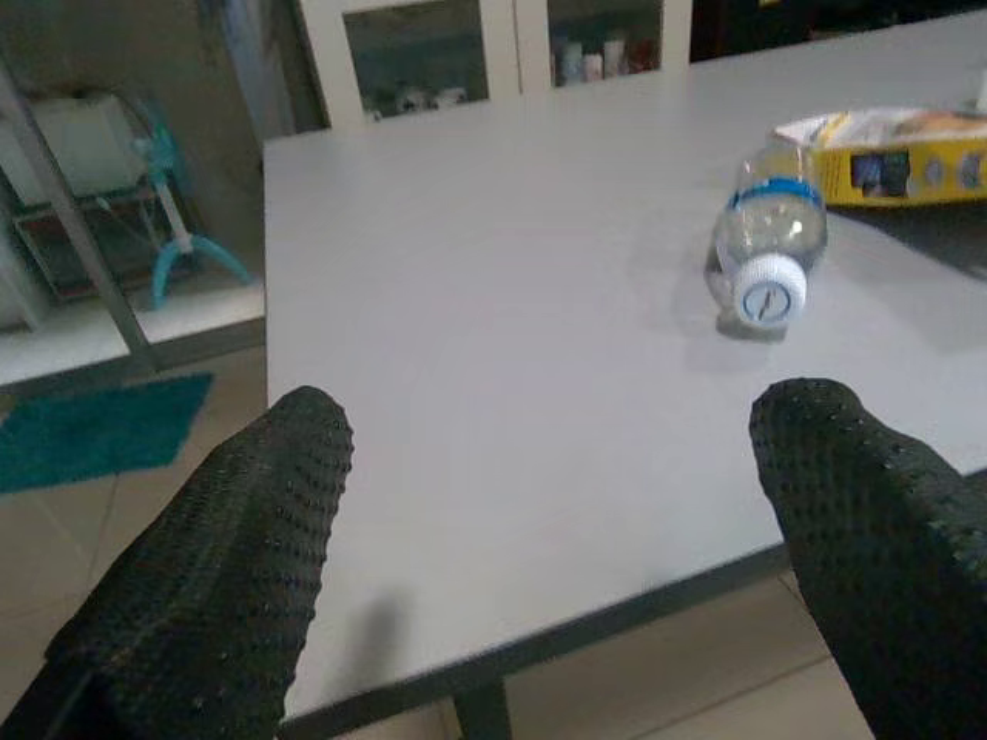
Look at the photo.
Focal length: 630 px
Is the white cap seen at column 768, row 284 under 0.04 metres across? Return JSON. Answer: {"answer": true}
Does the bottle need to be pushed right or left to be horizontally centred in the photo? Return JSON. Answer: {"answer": "left"}
